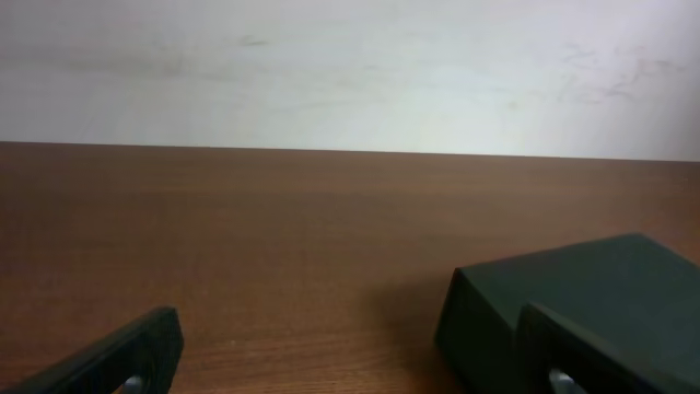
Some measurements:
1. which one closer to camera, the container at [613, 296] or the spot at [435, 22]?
the container at [613, 296]
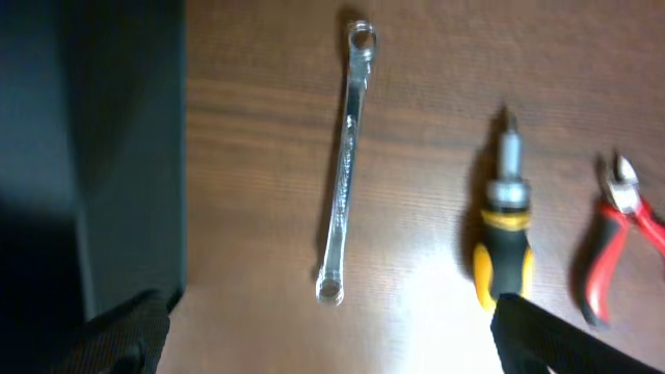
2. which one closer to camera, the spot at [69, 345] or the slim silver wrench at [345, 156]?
the spot at [69, 345]
